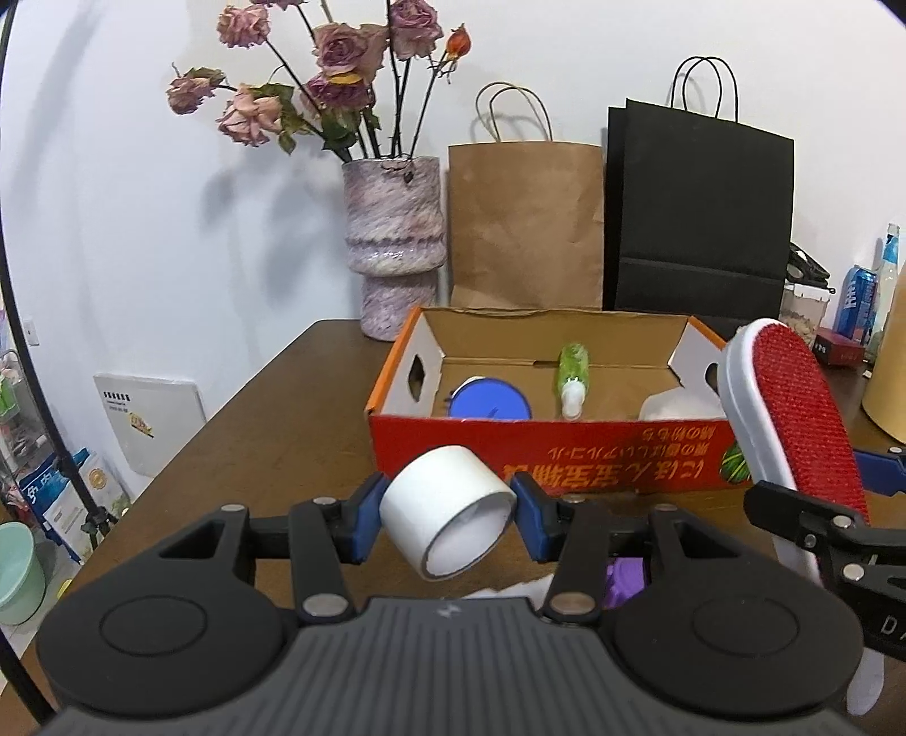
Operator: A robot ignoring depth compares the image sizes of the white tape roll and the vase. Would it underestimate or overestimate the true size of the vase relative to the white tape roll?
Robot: underestimate
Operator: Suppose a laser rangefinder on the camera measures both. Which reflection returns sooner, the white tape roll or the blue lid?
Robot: the white tape roll
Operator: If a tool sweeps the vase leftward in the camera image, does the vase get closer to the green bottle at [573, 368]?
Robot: no
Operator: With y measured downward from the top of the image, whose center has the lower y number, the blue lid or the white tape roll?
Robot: the blue lid
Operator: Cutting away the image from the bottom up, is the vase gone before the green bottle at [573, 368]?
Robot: no
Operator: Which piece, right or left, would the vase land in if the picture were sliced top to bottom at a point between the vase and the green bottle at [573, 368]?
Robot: left
